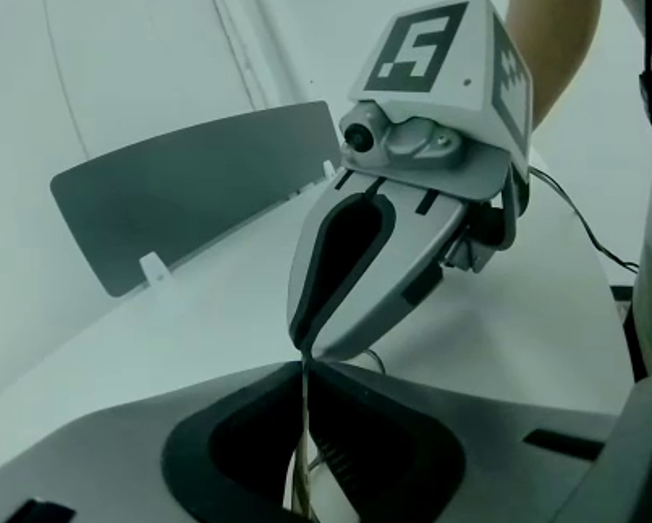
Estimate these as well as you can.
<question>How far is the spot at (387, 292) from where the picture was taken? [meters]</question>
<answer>~0.105 meters</answer>
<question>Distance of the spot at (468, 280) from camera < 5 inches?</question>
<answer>no</answer>
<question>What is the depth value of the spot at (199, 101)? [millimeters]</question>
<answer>~539 millimeters</answer>
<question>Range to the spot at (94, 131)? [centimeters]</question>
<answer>~35.1 centimeters</answer>
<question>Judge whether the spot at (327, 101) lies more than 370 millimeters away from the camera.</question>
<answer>yes</answer>
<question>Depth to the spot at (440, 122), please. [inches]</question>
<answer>~3.9 inches</answer>
